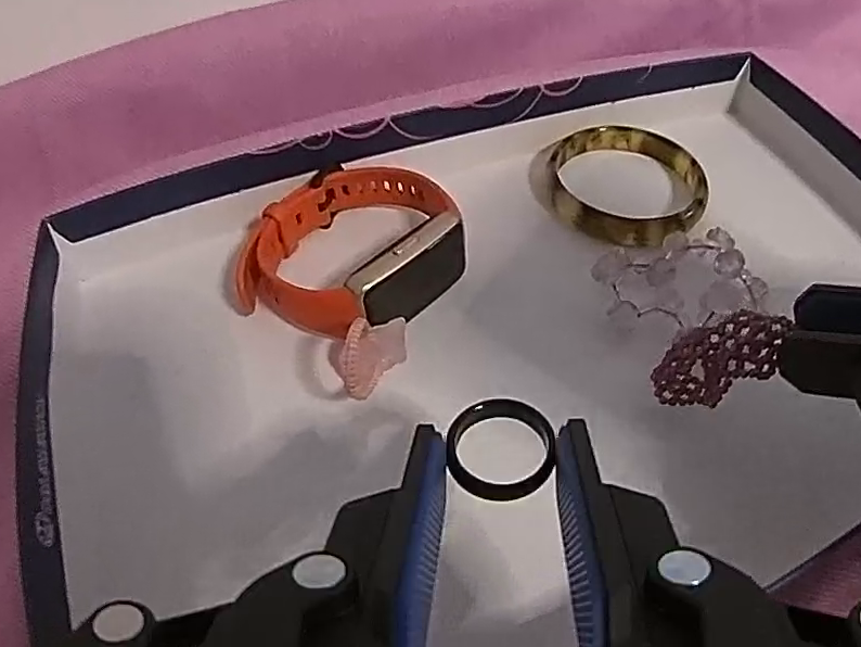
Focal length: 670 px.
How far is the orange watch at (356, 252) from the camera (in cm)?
20.9
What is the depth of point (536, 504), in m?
0.165
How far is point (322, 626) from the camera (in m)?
0.072
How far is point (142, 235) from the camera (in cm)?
20.9
